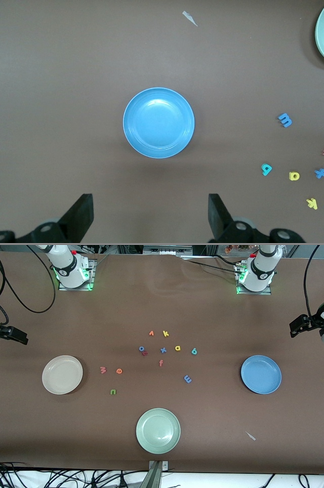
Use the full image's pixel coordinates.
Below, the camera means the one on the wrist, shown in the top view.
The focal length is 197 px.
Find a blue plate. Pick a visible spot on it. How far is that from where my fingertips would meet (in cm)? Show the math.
Where the fingertips would meet: pixel (151, 197), depth ≈ 16.4 cm
Blue plate: pixel (158, 123), depth ≈ 56.2 cm
Forward = object depth − fingertip depth = 56.2 − 16.4 = 39.8 cm
Right of the fingertips ≈ -0.4 cm
Down from the fingertips ≈ -6.4 cm
Straight-line distance = √(forward² + right² + down²) = √(39.8² + (-0.4)² + (-6.4)²) = 40.3 cm
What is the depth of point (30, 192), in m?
0.605
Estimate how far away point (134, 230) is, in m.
0.609
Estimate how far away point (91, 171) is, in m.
0.590
